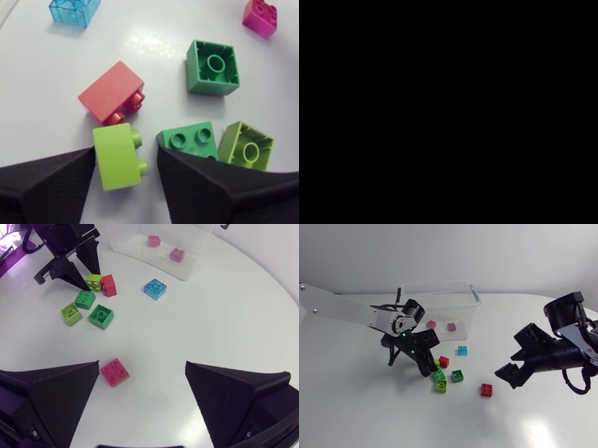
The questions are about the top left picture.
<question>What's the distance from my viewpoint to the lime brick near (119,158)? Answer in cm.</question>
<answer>9.6</answer>
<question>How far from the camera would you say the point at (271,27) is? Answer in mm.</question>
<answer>157</answer>
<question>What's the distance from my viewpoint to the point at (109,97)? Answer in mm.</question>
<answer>103</answer>
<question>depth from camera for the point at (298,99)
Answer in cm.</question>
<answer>16.1</answer>
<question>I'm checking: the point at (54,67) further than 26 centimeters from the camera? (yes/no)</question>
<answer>no</answer>
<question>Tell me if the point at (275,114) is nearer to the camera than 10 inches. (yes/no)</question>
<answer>yes</answer>
